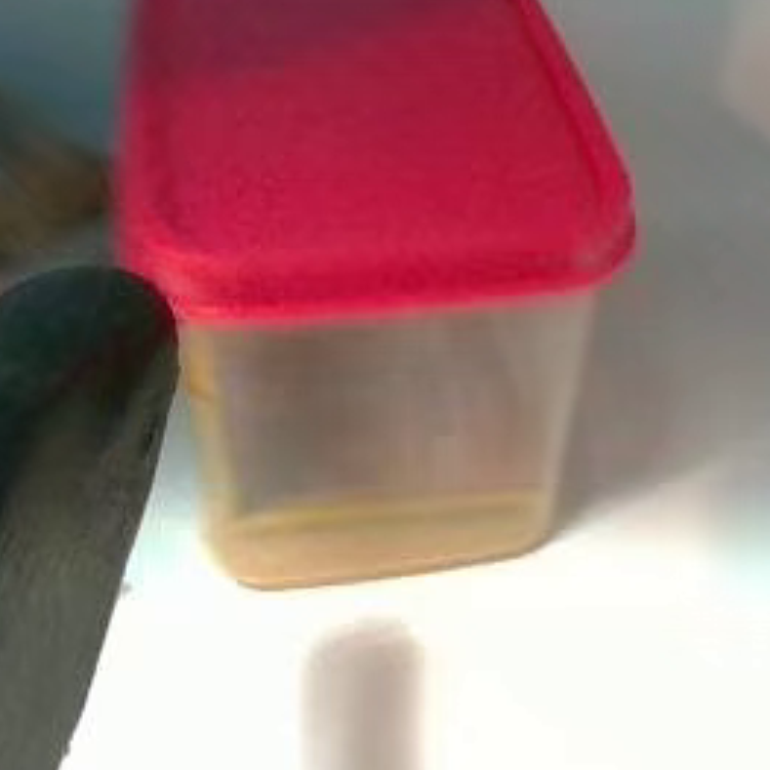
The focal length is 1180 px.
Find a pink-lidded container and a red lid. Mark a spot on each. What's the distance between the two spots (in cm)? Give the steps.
Pink-lidded container: at (376, 203), depth: about 14.0 cm
Red lid: at (364, 130), depth: about 15.1 cm
Offset across the image: about 1.0 cm
Depth offset = 15.1 - 14.0 = 1.1 cm
Distance = sqrt(offset across the image^2 + depth offset^2) = sqrt(1.0^2 + 1.1^2) = 1.5 cm
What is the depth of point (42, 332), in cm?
7.8
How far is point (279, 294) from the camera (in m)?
0.132
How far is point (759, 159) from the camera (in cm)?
22.3
